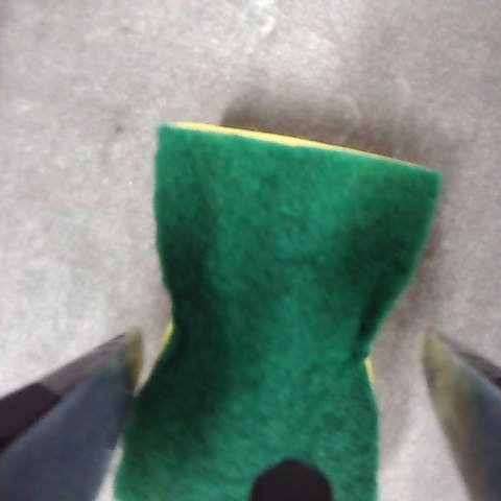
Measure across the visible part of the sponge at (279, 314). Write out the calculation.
True span ≈ 8.3 cm
Edge pixels: (260, 474), (301, 140)
Apparent span = √((301 − 260)² + (474 − 140)²) = 337 px
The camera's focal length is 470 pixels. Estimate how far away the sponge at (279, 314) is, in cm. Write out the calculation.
Depth = focal length × true span / apparent span = 470 × 8.3 / 337 = 11.6 cm
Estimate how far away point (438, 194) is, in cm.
14.2
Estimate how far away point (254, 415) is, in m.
0.115
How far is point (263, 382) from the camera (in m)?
0.114
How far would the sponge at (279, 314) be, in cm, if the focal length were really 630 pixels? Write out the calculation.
Depth = focal length × true span / apparent span = 630 × 8.3 / 337 = 15.5 cm
